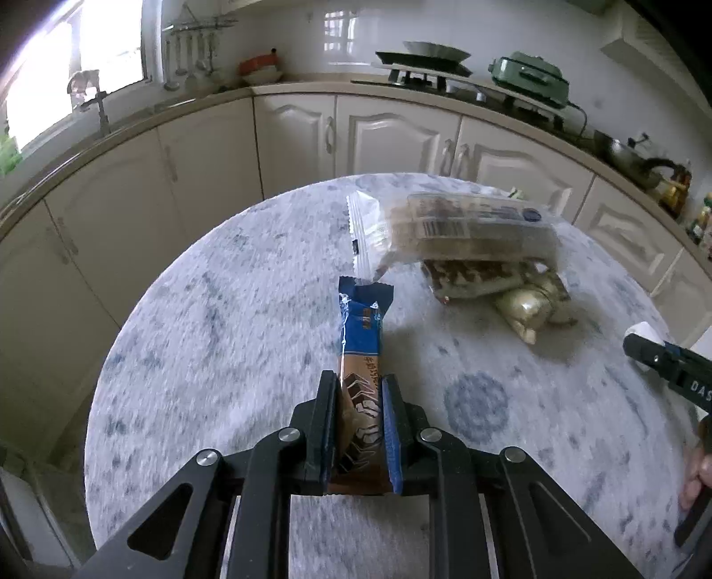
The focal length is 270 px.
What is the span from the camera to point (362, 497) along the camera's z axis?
0.106 m

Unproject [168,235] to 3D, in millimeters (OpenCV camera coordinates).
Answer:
(-658, -277, 788)

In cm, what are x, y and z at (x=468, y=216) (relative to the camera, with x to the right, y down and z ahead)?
(6.2, -5.6, 14.6)

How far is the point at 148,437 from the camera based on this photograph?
0.359 ft

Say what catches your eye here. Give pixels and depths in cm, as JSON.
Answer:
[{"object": "blue snack wrapper", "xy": [362, 338], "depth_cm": 13.0}]

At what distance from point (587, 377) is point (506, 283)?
0.092 meters

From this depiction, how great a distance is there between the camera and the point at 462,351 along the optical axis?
161 millimetres

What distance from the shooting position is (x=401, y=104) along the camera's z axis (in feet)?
2.076

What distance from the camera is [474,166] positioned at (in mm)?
667

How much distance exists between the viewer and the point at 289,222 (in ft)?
0.796

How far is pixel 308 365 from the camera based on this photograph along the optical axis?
0.150 metres

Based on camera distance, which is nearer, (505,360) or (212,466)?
(212,466)

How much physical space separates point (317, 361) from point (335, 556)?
100 millimetres

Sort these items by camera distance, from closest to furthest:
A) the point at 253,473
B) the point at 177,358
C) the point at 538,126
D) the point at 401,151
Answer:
the point at 253,473 → the point at 177,358 → the point at 538,126 → the point at 401,151

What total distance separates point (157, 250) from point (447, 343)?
3.235 feet

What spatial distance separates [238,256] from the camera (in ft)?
0.683

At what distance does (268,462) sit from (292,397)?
71mm

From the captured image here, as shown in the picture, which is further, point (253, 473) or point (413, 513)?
point (413, 513)
